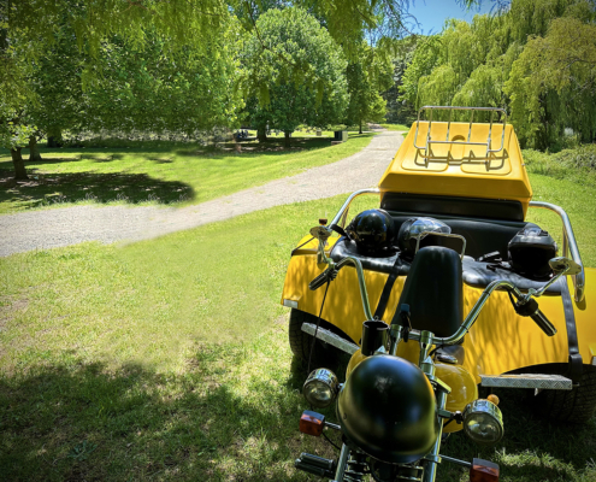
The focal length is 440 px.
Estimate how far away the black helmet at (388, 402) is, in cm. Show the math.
Opposite edges: (388, 354), (388, 462)
Real span: about 29.2 cm
Span in pixels = 462 - 354 = 108 px
Depth = focal length * real span / span in pixels = 440 * 29.2 / 108 = 119.0 cm
